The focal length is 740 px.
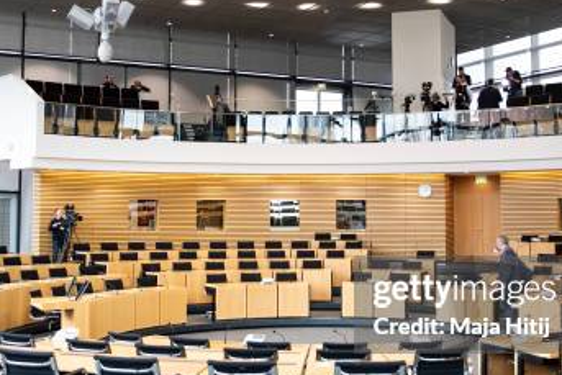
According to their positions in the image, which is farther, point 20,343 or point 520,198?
point 520,198

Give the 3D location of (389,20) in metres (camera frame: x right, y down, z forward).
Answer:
(3.17, -4.90, 21.96)

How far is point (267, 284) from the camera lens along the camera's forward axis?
14273mm

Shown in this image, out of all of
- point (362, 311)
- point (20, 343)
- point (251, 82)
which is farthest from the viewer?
point (251, 82)

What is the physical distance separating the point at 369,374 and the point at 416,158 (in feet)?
42.6

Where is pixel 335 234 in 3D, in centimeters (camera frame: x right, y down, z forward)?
(147, 129, 2026)

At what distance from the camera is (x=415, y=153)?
18166mm

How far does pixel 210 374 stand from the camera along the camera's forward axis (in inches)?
224

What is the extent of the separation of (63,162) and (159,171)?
7.48ft

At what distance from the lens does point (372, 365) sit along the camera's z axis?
5597 mm

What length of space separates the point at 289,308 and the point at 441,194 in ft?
24.2

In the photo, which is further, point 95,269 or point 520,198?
point 520,198

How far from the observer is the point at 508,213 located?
65.8ft

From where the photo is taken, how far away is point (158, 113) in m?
17.7

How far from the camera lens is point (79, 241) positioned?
19.4m

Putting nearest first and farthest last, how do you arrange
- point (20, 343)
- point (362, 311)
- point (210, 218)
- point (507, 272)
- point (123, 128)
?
point (20, 343) < point (507, 272) < point (362, 311) < point (123, 128) < point (210, 218)

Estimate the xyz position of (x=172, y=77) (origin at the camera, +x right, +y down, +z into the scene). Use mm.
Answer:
(-3473, -3521, 23829)

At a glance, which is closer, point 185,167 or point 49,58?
point 185,167

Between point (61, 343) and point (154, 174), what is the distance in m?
13.0

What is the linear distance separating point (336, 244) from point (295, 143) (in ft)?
9.29

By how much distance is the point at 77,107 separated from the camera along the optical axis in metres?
17.0

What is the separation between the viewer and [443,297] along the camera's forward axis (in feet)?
36.1

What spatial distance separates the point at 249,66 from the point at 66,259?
10297mm
